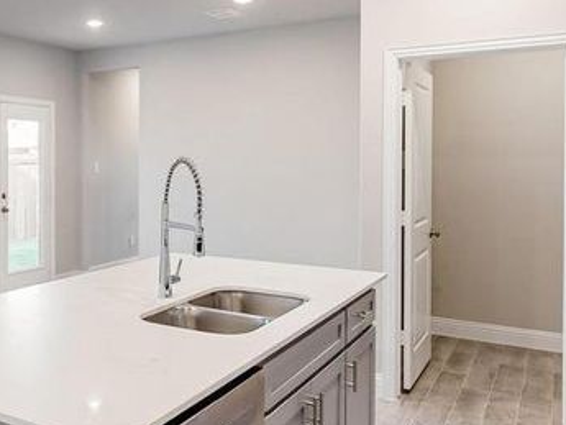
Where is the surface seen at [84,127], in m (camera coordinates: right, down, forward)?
(-2.46, -1.05, 7.14)

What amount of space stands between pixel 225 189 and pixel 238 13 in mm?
1793

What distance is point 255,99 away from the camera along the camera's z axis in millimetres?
6161

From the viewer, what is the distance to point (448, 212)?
551 cm

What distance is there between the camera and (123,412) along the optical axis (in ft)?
4.40

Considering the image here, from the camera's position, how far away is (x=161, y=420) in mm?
1329

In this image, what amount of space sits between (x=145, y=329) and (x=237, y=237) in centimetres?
430

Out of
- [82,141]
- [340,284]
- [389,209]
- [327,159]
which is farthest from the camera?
[82,141]

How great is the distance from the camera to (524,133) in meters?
5.24

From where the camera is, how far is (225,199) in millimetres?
6306

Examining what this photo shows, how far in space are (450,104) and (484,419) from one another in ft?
8.51

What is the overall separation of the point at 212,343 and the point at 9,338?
633mm

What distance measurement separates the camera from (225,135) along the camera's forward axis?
6.28 m

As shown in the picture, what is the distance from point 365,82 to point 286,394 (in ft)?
7.74

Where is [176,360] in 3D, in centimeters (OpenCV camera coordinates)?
(-31, 40, 170)

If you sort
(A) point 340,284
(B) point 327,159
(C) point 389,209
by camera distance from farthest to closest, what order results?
(B) point 327,159
(C) point 389,209
(A) point 340,284

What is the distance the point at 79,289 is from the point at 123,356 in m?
0.94

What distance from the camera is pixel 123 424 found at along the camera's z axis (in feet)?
4.21

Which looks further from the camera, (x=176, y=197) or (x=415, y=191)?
(x=176, y=197)

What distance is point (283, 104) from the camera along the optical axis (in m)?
6.04

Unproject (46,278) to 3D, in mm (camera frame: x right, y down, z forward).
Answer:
(-2722, 744, 6689)

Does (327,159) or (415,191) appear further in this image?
(327,159)
